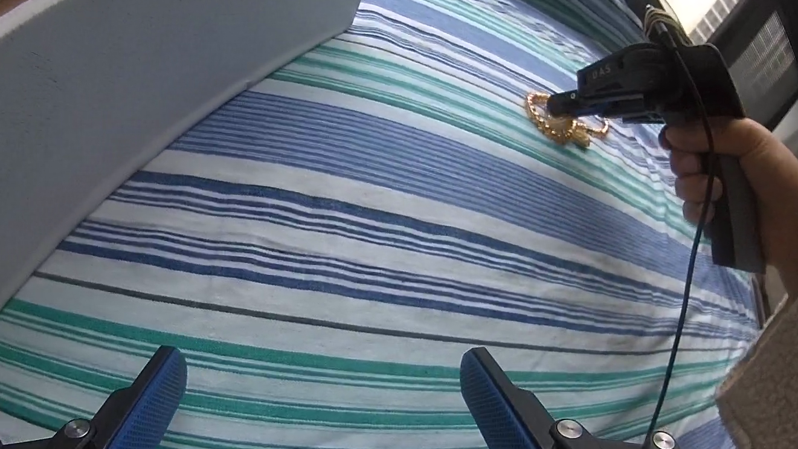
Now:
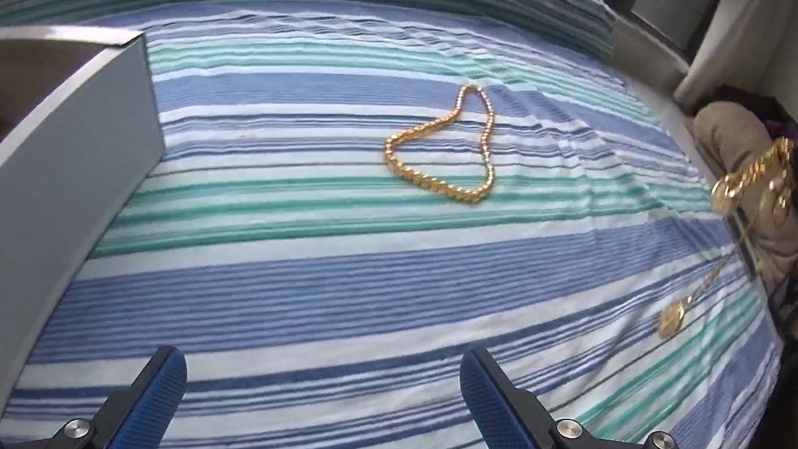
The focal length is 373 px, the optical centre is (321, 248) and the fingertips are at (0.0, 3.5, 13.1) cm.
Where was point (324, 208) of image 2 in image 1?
[487, 119]
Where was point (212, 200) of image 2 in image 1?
[398, 76]
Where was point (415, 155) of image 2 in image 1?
[547, 114]
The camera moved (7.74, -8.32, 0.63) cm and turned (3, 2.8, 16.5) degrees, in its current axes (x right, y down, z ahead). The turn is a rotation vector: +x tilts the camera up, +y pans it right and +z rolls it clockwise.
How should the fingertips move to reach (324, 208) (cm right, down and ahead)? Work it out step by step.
Match in image 1: (487, 119)
Lens distortion: too large to triangulate
Depth by eye ≈ 24.3 cm
Right of the camera = (x - centre x) · depth / focal length = (324 - 321) · 24.3 / 373 = 0.2 cm
Down from the camera = (y - centre y) · depth / focal length = (208 - 248) · 24.3 / 373 = -2.6 cm
From the fingertips = (right, down, depth) - fingertips = (0.2, -2.6, 24.3) - (0.0, 3.5, 13.1) = (0.2, -6.1, 11.2) cm
If I closed now, would that point be between the fingertips? no
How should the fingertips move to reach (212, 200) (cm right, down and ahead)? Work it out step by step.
Match in image 1: (398, 76)
Lens distortion: noticeable, but triangulation still works here
Corrected for the turn = (398, 76) rotated by (-3, -2.8, -16.5) degrees = (330, 88)
Parallax in x = 330 - 212 = 118 px
Pixels from centre = 330 - 321 = 9 px
Depth = (focal length · move right - pixels from centre · move ahead) / parallax = (373 · 7.74 - 9 · 0.63) / 118 = (2887.02 - 5.67) / 118 = 2881.35 / 118 = 24.4 cm
Right of the camera ≈ -7.3 cm
Down from the camera ≈ -3.2 cm
From the fingertips = (right, down, depth) - fingertips = (-7.3, -3.2, 24.4) - (0.0, 3.5, 13.1) = (-7.3, -6.7, 11.3) cm
If I closed now, would that point be between the fingertips? no
